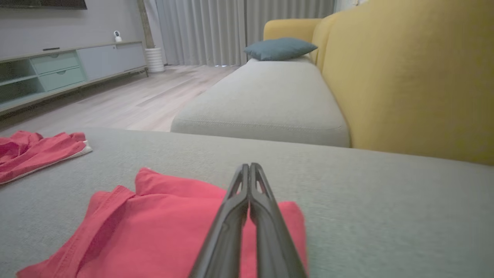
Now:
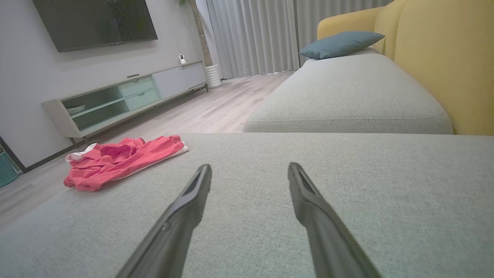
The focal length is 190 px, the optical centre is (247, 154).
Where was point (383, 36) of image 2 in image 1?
[316, 47]
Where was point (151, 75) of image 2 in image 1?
[75, 51]
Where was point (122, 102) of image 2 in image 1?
[35, 79]
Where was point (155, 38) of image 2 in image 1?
[83, 7]
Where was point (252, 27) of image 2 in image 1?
[201, 14]
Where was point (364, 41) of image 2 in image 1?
[300, 49]
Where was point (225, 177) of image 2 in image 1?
[120, 185]
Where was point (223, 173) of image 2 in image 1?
[120, 180]
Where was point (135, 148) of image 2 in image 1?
[26, 146]
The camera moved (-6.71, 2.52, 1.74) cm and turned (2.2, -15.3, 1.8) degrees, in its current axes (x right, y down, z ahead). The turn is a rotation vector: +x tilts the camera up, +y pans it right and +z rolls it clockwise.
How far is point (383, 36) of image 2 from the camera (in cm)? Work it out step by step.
In image 1: (316, 47)
Lens distortion: small
With the camera's turn undone = (316, 47) rotated by (-2.2, 15.3, -1.8) degrees = (375, 39)
Shift in x = 375 - 383 = -8 px, too small to triangulate
Depth by eye: about 131.8 cm
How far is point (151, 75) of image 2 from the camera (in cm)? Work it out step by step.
In image 1: (75, 51)
Lens distortion: too large to triangulate
Depth by eye: about 224.7 cm
